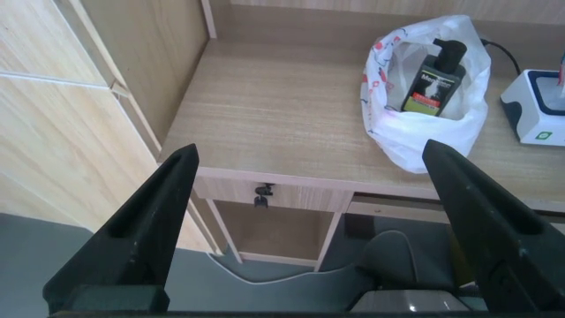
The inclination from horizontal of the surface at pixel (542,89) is 9°.
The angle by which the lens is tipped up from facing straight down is 35°.
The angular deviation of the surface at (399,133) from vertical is 9°.
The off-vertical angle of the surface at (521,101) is 3°.
